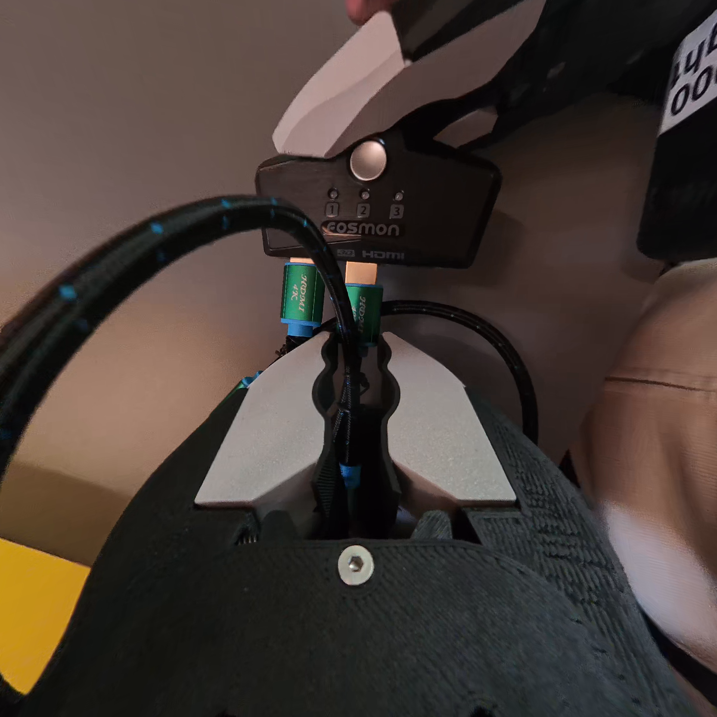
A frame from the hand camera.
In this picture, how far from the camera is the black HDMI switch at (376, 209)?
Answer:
11.8 cm
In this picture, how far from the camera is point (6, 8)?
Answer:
17.2 cm
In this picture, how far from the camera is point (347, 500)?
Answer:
14.6 cm
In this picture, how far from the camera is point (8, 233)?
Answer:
16.8 cm
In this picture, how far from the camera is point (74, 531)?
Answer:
16.4 cm
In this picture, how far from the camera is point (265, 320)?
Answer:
17.0 cm
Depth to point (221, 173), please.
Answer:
17.2 cm
